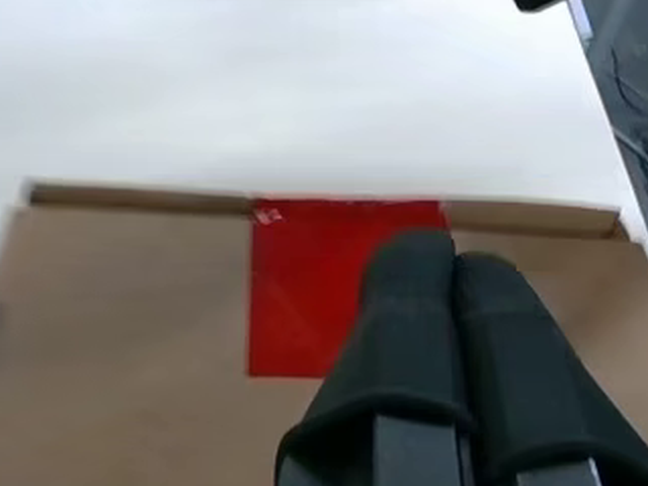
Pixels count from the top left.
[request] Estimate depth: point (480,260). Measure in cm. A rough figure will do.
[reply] 9 centimeters
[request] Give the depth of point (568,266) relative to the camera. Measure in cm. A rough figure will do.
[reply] 18 centimeters
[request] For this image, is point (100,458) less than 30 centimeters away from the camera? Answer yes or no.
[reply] yes
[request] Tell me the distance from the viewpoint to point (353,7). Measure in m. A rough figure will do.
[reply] 0.37 meters
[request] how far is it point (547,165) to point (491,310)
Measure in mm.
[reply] 238 millimeters
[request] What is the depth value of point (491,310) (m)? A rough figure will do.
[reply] 0.08 meters
